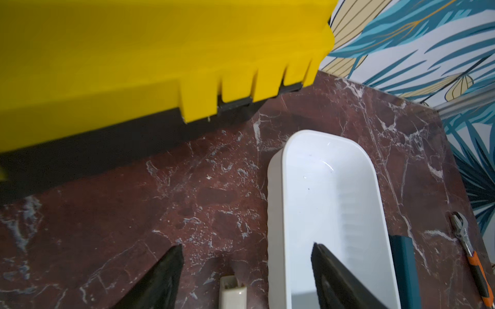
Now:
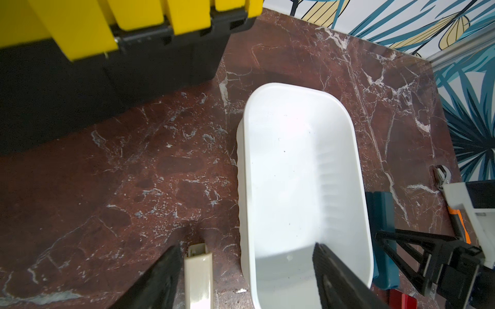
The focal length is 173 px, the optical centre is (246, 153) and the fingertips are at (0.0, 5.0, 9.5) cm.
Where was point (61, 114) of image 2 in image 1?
[135, 149]
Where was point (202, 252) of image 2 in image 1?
[235, 285]
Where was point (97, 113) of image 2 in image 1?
[157, 147]
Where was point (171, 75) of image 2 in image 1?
[222, 119]
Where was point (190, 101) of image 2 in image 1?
[229, 138]
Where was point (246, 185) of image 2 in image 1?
[284, 220]
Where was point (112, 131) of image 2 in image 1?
[163, 162]
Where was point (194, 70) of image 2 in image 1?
[239, 115]
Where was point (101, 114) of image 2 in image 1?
[159, 147]
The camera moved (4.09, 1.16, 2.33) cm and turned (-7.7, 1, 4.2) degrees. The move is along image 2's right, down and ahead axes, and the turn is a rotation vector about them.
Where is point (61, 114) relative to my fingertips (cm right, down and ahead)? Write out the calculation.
Match in image 1: (135, 149)
Lens distortion: small
With the camera's turn undone = (135, 149) rotated by (7.7, -1, -4.2) degrees = (129, 134)
Disparity in x = 129 - 61 = 68 px
Pixels from centre = 129 - 246 = -117 px
Depth = (focal length · move right - pixels from centre · move ahead) / disparity = (173 · 4.09 - (-117) · 2.33) / 68 = (707.57 - (-272.61)) / 68 = 980.18 / 68 = 14.4 cm
Right of the camera = (x - centre x) · depth / focal length = (61 - 246) · 14.4 / 173 = -15.4 cm
Down from the camera = (y - centre y) · depth / focal length = (114 - 153) · 14.4 / 173 = -3.2 cm
Offset = (right, down, depth) - fingertips = (-15.4, -3.2, 14.4) - (0.0, 5.0, 9.5) = (-15.4, -8.2, 4.9) cm
Between the fingers? no
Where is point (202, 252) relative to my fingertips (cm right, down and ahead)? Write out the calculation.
Match in image 1: (235, 285)
Lens distortion: small
With the camera's turn undone = (235, 285) rotated by (7.7, -1, -4.2) degrees = (241, 252)
Disparity in x = 241 - 202 = 39 px
Pixels from centre = 241 - 246 = -5 px
Depth = (focal length · move right - pixels from centre · move ahead) / disparity = (173 · 4.09 - (-5) · 2.33) / 39 = (707.57 - (-11.65)) / 39 = 719.22 / 39 = 18.4 cm
Right of the camera ≈ -4.7 cm
Down from the camera ≈ 9.8 cm
Offset = (right, down, depth) - fingertips = (-4.7, 9.8, 18.4) - (0.0, 5.0, 9.5) = (-4.7, 4.8, 8.9) cm
Between the fingers? no
